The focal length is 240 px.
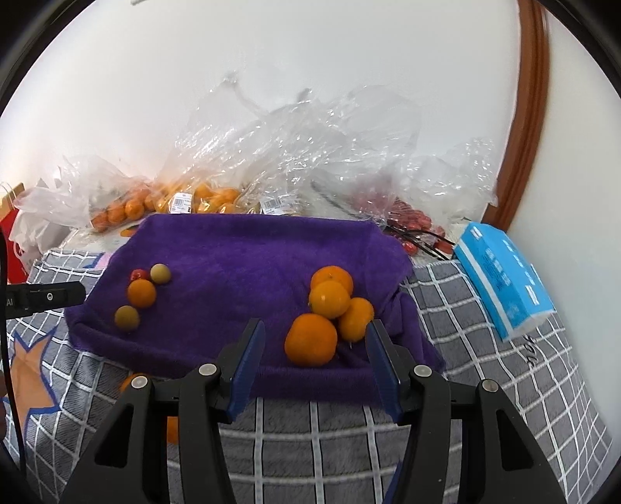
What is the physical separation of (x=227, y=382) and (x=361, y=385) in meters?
0.116

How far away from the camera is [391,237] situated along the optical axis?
0.291 m

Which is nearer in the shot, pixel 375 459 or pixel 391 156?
pixel 375 459

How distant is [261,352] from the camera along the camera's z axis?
103mm

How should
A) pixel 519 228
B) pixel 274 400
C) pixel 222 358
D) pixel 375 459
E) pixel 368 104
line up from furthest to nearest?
pixel 519 228 > pixel 368 104 > pixel 274 400 > pixel 375 459 > pixel 222 358

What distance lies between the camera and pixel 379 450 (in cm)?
13.3

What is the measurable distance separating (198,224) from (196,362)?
206mm

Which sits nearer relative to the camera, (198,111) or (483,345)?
(483,345)

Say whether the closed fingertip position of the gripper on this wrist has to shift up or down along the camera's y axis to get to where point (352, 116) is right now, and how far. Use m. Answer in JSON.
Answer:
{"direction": "up", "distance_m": 0.190}

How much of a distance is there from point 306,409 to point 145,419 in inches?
5.54

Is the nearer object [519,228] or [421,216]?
[421,216]

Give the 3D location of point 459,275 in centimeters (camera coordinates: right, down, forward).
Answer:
(18.7, 1.6, 27.0)

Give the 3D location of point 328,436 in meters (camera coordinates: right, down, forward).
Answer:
(0.010, 0.129, 0.145)

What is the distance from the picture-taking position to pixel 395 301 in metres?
0.208

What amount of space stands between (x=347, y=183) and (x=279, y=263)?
0.429ft

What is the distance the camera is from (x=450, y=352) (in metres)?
0.205

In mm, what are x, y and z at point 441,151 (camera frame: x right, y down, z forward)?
(247, -221, 384)

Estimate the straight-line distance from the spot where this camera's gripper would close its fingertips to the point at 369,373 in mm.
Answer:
61

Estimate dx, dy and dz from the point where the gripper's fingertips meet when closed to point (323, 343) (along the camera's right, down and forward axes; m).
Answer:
(0.005, 0.023, 0.043)

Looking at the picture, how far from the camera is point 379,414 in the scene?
0.157m

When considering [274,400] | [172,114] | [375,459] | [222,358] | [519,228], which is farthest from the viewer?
[519,228]

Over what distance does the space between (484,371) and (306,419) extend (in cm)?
17.5

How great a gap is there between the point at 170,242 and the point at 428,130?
47.2 centimetres

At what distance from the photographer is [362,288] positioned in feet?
0.842

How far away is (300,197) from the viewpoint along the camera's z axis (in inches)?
11.93

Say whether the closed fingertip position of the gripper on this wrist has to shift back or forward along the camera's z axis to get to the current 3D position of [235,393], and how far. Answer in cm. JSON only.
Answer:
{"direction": "back", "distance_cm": 6.1}

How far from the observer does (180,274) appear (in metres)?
0.251
